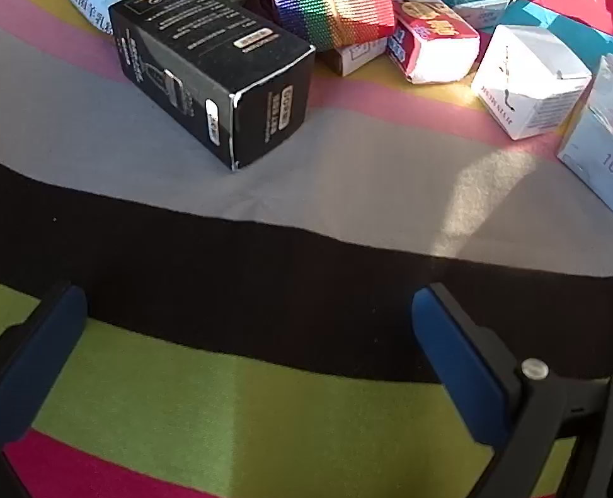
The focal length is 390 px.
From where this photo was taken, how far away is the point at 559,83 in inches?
4.9 in

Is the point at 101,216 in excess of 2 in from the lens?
Yes

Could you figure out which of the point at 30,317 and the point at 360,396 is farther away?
The point at 360,396

